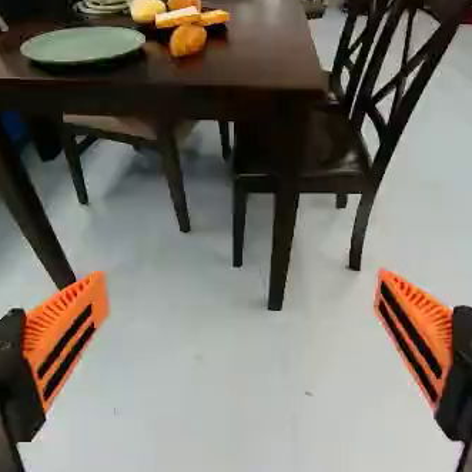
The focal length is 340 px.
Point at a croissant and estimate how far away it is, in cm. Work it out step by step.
Location: (187, 42)
Edges: (168, 40), (206, 40)
Apparent span = 206 - 168 = 38 px
Actual span ≈ 8.7 cm
Depth = focal length · actual span / apparent span = 340 · 8.7 / 38 = 77.8 cm
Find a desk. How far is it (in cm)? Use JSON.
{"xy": [255, 63], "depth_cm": 70.1}
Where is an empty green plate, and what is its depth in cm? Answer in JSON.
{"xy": [83, 46], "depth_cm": 77.1}
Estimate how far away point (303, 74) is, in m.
0.65
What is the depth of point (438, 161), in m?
1.71
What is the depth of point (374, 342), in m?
0.99
